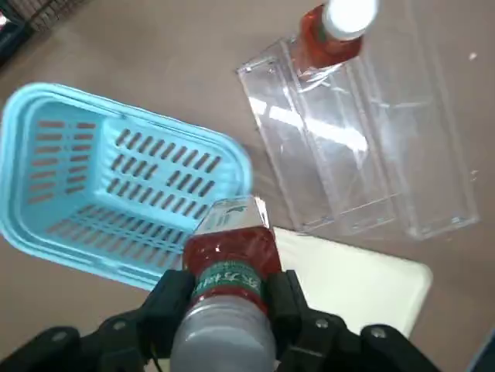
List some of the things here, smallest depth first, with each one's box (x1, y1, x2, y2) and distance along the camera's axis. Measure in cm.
- clear plastic tray: [238, 0, 478, 239]; 53.3 cm
- light blue plastic basket: [0, 84, 252, 289]; 57.2 cm
- white cutting board: [275, 228, 432, 336]; 58.7 cm

